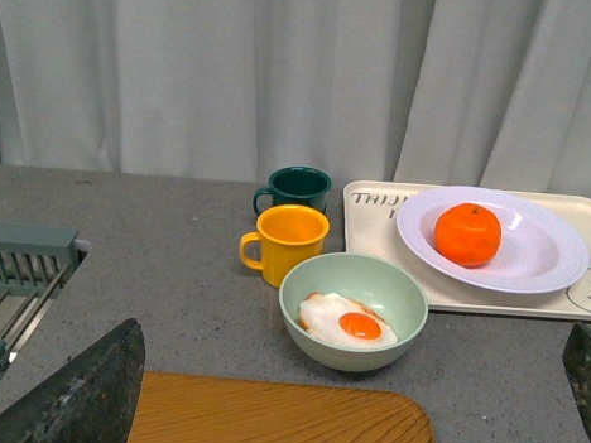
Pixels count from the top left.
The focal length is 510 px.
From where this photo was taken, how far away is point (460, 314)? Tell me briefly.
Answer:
About 0.522m from the camera.
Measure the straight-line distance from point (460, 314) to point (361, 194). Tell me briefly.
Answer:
Around 0.255m, point to point.
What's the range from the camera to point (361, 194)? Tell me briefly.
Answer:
0.724m, roughly.
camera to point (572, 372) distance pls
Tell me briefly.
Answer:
Somewhere near 0.093m.
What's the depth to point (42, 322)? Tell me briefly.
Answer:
It's 0.493m away.
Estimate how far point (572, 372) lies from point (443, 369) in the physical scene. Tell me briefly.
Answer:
Estimated: 0.386m.
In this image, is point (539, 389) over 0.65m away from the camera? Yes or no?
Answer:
No.
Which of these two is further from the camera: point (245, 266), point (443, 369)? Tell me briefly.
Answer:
point (245, 266)
